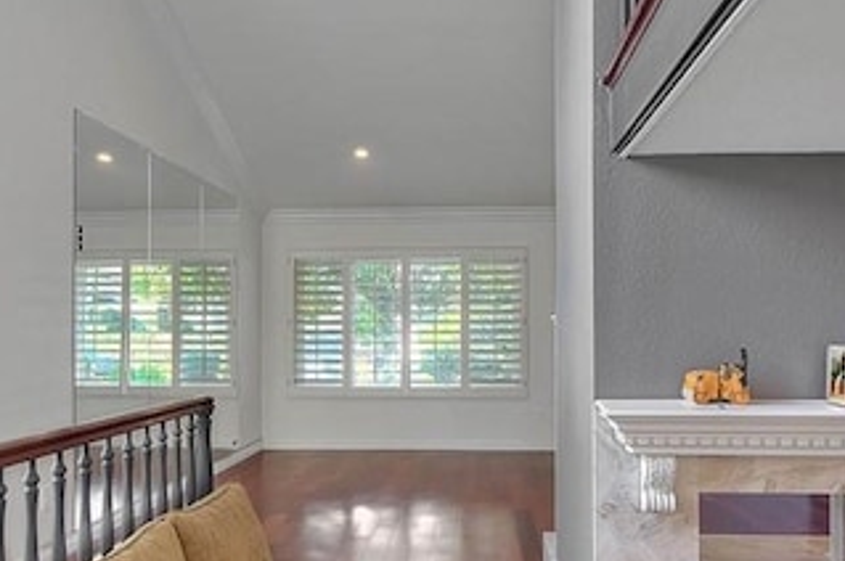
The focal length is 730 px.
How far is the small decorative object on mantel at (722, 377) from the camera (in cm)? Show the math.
Endpoints: (681, 391), (751, 391)
Real span: about 20.4 cm
Span in pixels = 751 - 681 = 70 px
Distance = focal length * real span / span in pixels = 730 * 20.4 / 70 = 212.7 cm
